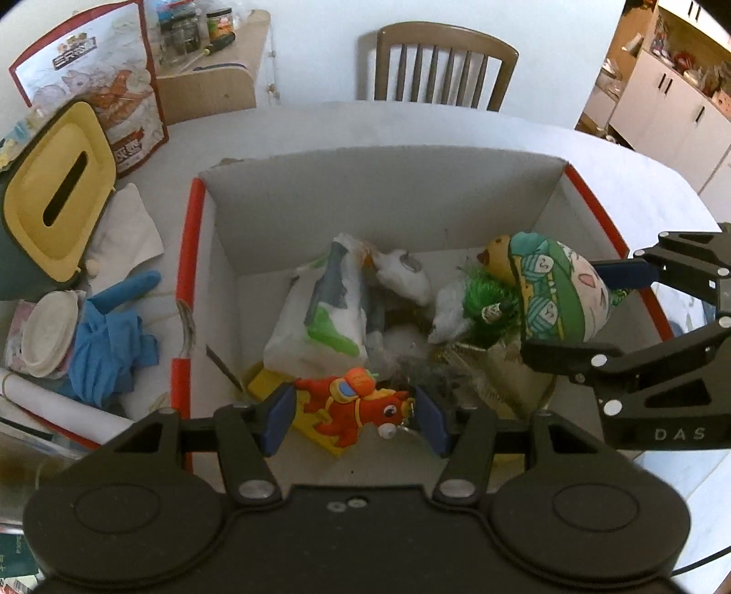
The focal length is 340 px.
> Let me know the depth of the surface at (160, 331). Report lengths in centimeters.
Looks like 24.2 cm.
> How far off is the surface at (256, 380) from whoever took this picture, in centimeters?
I'd estimate 19.5 cm.
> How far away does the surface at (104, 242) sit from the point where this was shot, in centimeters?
The camera is 27.9 cm from the surface at (104, 242).
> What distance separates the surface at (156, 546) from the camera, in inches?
Around 1.5 in.
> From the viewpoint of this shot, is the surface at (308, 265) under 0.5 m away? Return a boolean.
True
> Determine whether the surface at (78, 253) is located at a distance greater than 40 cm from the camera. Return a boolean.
False
